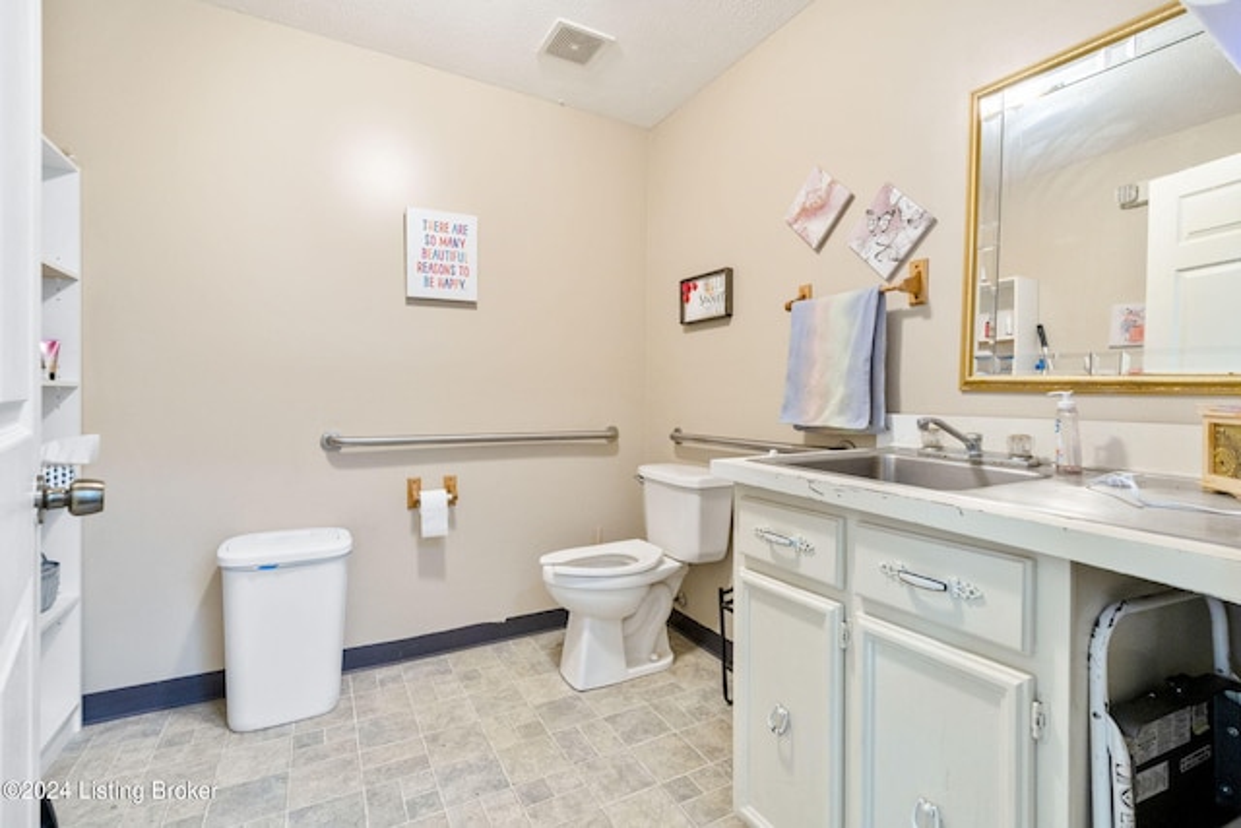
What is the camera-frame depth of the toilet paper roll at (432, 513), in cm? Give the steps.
Opposite edges: (434, 489), (433, 538)
True size parallel to the image plane: about 18.7 cm
Apparent size = sqrt((434 - 433)^2 + (538 - 489)^2) = 49 px
Focal length: about 550 px
Depth = focal length * true size / apparent size = 550 * 18.7 / 49 = 209.9 cm
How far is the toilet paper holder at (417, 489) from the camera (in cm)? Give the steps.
Opposite edges: (406, 493), (458, 491)
True size parallel to the image plane: about 20.1 cm
Apparent size = sqrt((458 - 406)^2 + (493 - 491)^2) = 52 px
Depth = focal length * true size / apparent size = 550 * 20.1 / 52 = 212.6 cm
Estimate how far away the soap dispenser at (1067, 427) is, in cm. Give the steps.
Opposite edges: (1063, 391), (1069, 473)
True size parallel to the image plane: about 17.4 cm
Apparent size = sqrt((1069 - 1063)^2 + (473 - 391)^2) = 82 px
Depth = focal length * true size / apparent size = 550 * 17.4 / 82 = 116.7 cm
